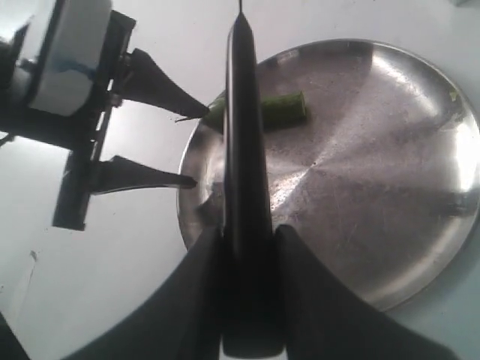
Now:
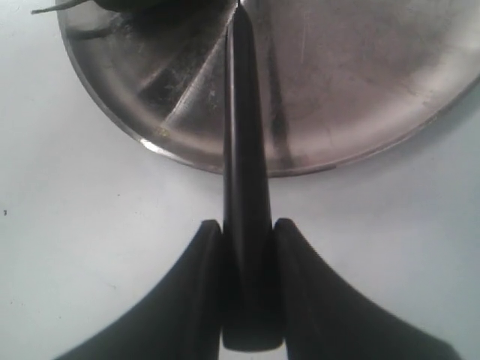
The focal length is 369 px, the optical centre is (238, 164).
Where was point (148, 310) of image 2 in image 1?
on the gripper
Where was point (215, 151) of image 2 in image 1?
hidden
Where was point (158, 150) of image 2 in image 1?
hidden
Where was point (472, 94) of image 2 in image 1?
[469, 252]
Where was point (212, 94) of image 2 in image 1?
hidden
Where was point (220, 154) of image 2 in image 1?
hidden
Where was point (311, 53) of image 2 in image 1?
[347, 231]
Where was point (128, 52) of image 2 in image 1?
hidden
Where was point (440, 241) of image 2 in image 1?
out of view
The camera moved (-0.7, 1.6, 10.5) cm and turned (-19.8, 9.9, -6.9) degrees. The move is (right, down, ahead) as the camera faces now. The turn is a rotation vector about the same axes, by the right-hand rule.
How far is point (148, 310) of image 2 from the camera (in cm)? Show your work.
Same point in image 1: it moves with the camera, so can't triangulate
Estimated depth: about 7.2 cm
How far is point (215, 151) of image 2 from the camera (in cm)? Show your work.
Same point in image 1: hidden, so can't triangulate
Estimated depth: about 20.3 cm
